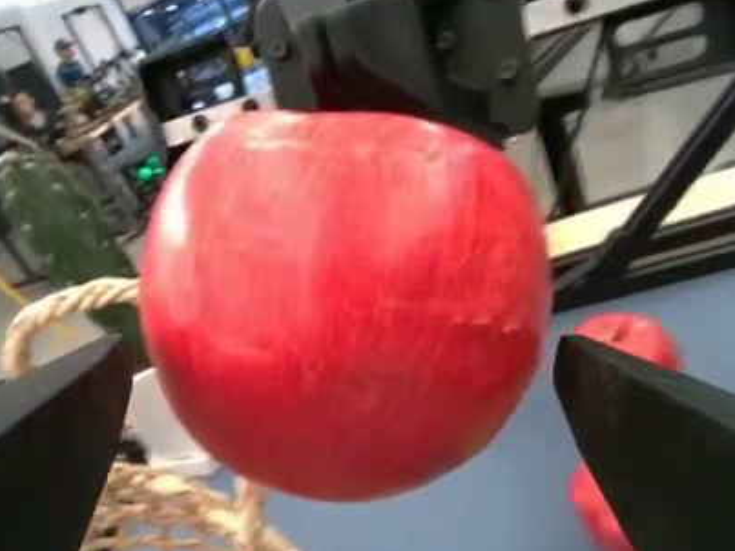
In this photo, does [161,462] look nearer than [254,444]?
No

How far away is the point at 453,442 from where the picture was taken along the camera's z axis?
0.10 metres

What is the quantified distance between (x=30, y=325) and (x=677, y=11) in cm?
24.9

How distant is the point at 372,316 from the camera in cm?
8.7

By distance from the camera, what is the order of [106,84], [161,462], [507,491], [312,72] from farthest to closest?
[106,84] > [161,462] > [507,491] > [312,72]

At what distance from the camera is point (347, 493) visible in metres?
0.10

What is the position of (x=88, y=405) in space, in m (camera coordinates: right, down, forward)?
(-0.042, 0.020, 0.085)

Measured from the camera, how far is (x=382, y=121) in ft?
0.31

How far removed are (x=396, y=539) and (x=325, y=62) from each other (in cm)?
41.6

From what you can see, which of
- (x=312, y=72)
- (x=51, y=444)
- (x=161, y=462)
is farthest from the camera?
(x=161, y=462)

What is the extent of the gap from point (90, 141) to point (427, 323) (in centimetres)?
475.0

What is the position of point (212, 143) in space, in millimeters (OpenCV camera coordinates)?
(-26, -22, 96)

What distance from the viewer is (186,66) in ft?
0.67

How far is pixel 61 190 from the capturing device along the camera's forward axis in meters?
0.47

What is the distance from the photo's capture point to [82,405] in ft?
0.27

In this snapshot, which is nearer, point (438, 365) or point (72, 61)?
point (438, 365)

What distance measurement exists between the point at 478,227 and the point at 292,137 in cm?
3.2

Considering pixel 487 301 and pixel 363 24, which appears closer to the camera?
pixel 487 301

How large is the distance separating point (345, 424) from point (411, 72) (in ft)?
0.26

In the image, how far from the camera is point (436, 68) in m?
0.14

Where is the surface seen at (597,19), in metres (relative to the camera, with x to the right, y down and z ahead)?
(0.064, -0.072, 0.174)

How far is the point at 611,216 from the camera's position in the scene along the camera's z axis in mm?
727

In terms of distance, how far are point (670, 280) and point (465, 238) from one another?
57.5 centimetres
